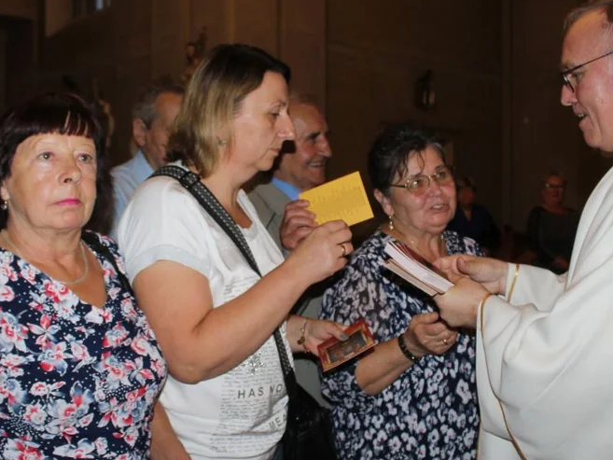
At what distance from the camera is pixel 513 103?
45.6ft

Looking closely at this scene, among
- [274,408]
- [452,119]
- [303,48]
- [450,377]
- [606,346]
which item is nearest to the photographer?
[606,346]

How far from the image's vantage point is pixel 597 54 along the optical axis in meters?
2.26

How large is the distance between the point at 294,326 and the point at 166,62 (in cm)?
790

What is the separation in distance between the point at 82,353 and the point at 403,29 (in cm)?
1086

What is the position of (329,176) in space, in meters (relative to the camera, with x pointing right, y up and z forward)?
(0.31, 0.70, 10.15)

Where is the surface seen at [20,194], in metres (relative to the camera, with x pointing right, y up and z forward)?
(-0.75, 0.09, 2.00)

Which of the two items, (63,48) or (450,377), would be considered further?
(63,48)

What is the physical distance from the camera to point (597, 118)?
7.65 ft

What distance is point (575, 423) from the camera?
197 centimetres

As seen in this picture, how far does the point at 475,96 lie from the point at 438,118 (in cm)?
120

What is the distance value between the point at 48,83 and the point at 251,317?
42.8 feet

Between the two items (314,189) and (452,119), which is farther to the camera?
(452,119)

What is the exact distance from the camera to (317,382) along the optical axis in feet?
10.7

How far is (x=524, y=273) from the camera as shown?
2.53 metres

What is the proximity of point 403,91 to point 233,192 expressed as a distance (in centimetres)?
986

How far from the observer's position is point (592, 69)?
228 centimetres

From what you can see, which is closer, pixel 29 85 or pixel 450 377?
pixel 450 377

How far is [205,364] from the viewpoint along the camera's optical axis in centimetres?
203

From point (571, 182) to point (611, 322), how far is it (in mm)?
11638

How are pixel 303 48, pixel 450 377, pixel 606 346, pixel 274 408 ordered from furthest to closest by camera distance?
pixel 303 48
pixel 450 377
pixel 274 408
pixel 606 346

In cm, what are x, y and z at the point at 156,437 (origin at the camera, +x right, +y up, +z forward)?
(-43, -59, 217)

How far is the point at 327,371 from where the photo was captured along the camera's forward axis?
8.24 ft
